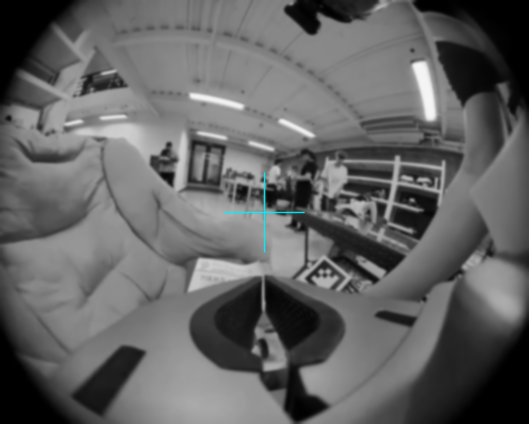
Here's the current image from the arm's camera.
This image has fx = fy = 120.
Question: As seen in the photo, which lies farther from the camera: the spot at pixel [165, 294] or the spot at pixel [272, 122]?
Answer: The spot at pixel [272, 122]

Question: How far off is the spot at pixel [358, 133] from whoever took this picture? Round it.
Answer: 2.9 meters

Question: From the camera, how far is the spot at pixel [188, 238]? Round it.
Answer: 0.4 meters

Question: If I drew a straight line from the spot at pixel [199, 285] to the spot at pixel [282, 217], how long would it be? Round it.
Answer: 3.4 meters

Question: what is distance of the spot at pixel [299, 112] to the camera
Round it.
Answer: 2.8 meters

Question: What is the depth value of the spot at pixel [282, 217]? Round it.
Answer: 3.6 meters

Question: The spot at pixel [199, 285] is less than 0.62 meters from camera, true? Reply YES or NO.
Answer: YES

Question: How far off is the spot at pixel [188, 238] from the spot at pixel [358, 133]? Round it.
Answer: 4.7 meters

